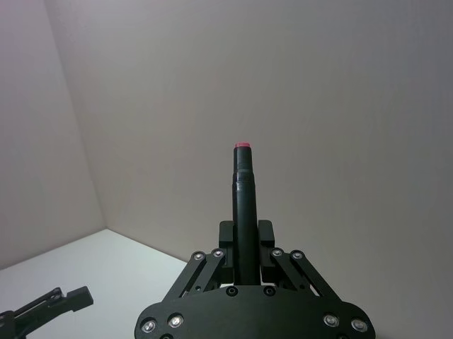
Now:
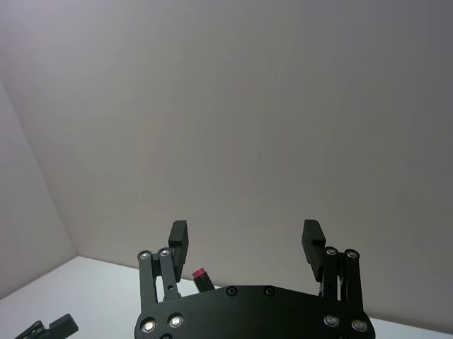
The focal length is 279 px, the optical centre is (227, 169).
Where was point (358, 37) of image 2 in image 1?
[437, 34]
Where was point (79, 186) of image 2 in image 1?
[115, 163]
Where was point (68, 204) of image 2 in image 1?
[103, 178]
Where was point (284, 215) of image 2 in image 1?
[315, 224]
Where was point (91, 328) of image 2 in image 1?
[108, 301]
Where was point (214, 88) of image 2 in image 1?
[259, 79]
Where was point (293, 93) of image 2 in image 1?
[346, 93]
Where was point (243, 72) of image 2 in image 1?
[294, 65]
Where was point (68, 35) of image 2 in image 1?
[122, 13]
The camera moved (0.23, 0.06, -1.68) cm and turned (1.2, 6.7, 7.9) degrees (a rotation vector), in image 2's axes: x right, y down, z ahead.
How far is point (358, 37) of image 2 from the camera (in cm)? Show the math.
Same point in image 1: (437, 34)
Lens distortion: small
With the camera's turn undone = (437, 34) rotated by (-1.2, -6.7, -7.9) degrees = (370, 27)
Parallax in x = 370 - 358 = 12 px
Pixels from centre = 370 - 227 = 143 px
Depth = (focal length × move right - pixels from centre × move ahead) / parallax = (279 × 0.23 - 143 × (-1.68)) / 12 = (64.17 - (-240.24)) / 12 = 304.41 / 12 = 25.4 cm
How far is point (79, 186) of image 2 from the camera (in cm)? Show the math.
Same point in image 1: (115, 163)
Lens distortion: small
With the camera's turn undone = (115, 163) rotated by (-1.2, -6.7, -7.9) degrees = (76, 187)
Parallax in x = 76 - 79 = -3 px, too small to triangulate
Depth by eye ≈ 69.7 cm
